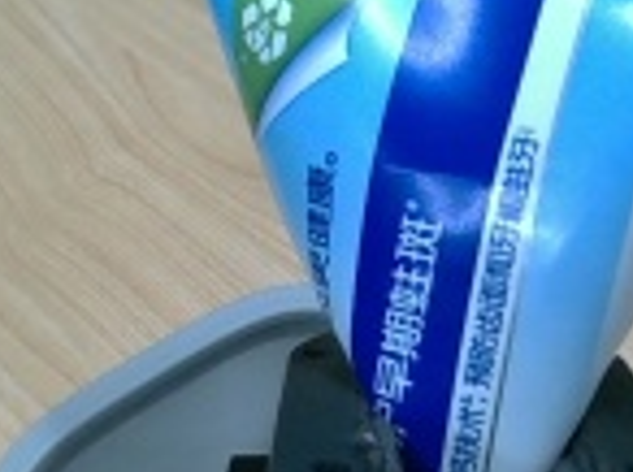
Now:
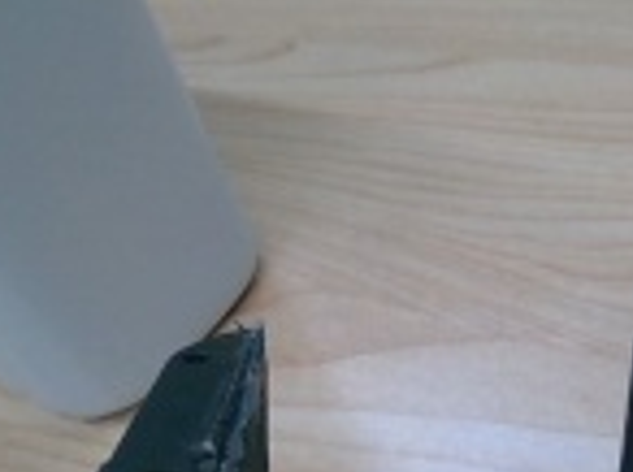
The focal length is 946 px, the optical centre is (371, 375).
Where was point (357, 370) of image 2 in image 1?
out of view
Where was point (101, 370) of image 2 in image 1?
out of view
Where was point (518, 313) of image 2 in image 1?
out of view
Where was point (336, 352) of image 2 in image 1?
out of view
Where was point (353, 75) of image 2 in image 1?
out of view
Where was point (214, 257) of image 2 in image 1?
out of view
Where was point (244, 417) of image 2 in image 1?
on the gripper
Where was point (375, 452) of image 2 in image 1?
out of view
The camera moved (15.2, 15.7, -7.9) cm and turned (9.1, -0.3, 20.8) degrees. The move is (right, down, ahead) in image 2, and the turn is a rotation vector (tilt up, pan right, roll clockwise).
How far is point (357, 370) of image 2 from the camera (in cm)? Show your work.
In image 1: out of view, so can't triangulate
Depth ≈ 21.7 cm
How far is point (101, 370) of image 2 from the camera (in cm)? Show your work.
In image 1: out of view, so can't triangulate
Depth ≈ 21.4 cm
